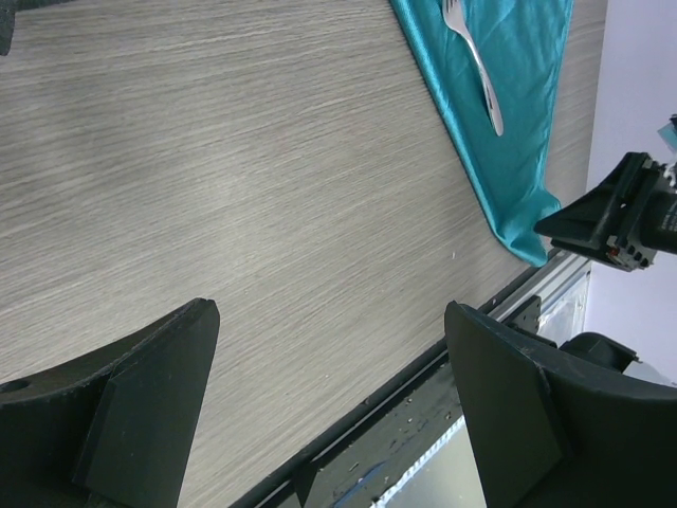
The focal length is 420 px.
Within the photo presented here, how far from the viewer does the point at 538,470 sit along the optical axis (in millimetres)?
81

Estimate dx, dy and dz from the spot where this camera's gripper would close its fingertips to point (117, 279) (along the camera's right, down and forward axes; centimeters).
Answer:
(-12.3, -0.5, 8.7)

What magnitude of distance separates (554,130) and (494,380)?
20.93 inches

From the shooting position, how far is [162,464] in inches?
3.99

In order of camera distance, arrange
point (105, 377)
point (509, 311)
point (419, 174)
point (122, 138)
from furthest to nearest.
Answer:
point (509, 311), point (419, 174), point (122, 138), point (105, 377)

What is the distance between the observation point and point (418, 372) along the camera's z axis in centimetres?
47.8

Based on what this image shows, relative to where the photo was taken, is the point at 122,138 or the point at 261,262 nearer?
the point at 122,138

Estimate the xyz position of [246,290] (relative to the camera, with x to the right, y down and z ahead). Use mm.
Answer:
(-65, 24, 294)

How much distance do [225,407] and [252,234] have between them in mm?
132

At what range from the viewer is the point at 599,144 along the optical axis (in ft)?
2.114

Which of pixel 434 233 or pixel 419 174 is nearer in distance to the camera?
pixel 419 174

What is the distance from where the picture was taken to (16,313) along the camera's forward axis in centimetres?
20.9

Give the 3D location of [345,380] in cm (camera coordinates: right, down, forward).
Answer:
(0.5, 11.6, 38.9)

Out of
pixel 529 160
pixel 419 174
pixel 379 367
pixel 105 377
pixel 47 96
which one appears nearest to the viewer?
pixel 105 377

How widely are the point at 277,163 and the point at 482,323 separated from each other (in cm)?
20.5

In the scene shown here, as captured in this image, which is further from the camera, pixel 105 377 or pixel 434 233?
pixel 434 233

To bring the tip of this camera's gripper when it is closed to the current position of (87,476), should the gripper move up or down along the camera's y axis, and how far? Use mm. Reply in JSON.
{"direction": "down", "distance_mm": 20}

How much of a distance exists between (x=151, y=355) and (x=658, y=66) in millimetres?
726

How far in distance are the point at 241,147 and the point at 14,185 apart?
121mm

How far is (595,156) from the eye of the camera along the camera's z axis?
0.652 meters

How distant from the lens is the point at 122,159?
0.728ft

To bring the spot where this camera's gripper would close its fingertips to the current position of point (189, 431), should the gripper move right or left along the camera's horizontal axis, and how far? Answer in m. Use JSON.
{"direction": "left", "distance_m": 0.040}

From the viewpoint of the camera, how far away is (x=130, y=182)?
0.746ft

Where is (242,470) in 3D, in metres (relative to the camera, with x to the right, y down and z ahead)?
(-0.079, 0.174, 0.335)

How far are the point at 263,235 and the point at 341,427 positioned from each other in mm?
224

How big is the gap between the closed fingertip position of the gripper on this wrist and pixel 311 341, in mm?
207

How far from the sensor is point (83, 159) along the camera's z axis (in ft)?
0.689
